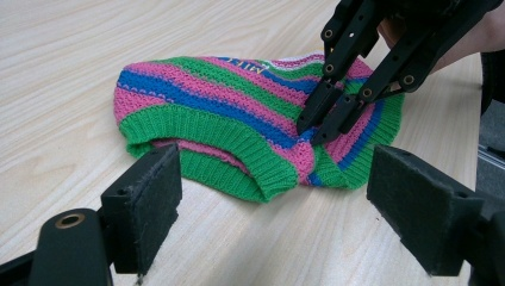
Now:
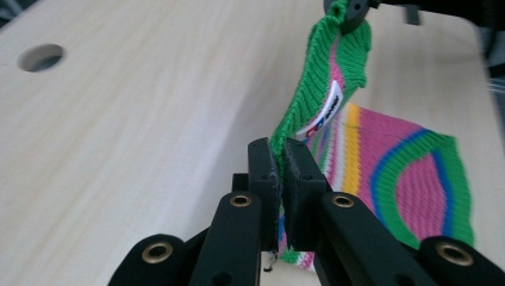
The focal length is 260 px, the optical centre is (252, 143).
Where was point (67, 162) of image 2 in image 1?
[58, 21]
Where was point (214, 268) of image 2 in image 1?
on the gripper
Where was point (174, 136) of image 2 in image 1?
[159, 32]
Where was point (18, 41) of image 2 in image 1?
out of view
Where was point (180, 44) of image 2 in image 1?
out of view
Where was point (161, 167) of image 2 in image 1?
[135, 46]
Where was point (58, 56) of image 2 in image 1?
out of view
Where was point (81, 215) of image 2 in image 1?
[46, 53]
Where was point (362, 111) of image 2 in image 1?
hidden
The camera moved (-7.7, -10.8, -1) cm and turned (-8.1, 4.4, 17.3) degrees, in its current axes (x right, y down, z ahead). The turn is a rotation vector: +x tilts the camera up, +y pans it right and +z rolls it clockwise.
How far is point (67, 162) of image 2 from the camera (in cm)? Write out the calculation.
In image 1: (58, 21)
Lens distortion: small
Corrected for the turn = (58, 21) rotated by (8.1, -4.4, -17.3) degrees = (-28, 40)
Parallax in y = 40 − 162 = -122 px
Pixels from centre = 40 − 143 = -103 px
Depth = (focal length × move down − pixels from centre × move ahead) / parallax = (260 × (-10.8) − (-103) × (-1)) / (-122) = (-2808 − 103) / (-122) = -2911 / (-122) = 23.9 cm
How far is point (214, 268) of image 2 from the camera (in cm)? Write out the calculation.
In image 1: it moves with the camera, so can't triangulate
Estimated depth ≈ 5.0 cm
